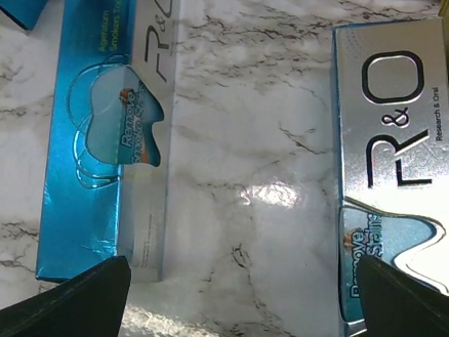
**Still short of the blue-silver carton at pixel column 106, row 131 after the jaws advance 3 cm straight ahead? Yes or no?**
yes

**How much lateral travel brings the tool tip in line with the silver carton at pixel column 398, row 171? Round it.**
right 7 cm

**I need the approach-axis distance from the fingertips to the silver carton at pixel column 398, row 171. Round it.**
4 cm

**hmm, the blue-silver carton at pixel column 106, row 131... left of my hand or right?**
left

